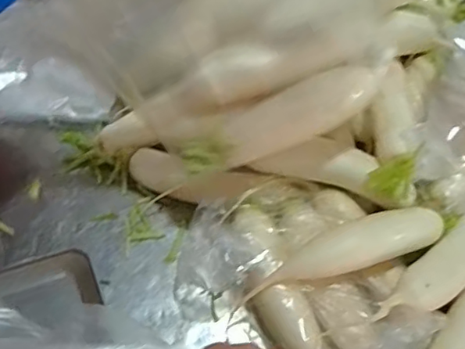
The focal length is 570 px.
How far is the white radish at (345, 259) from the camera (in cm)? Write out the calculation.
Edges: (245, 297), (443, 226)
Real size ≈ 24.8 cm
Size in the image = √((443 - 245)² + (297 - 226)²) = 210 px
Distance = focal length × real size / size in the image = 570 × 24.8 / 210 = 67.3 cm
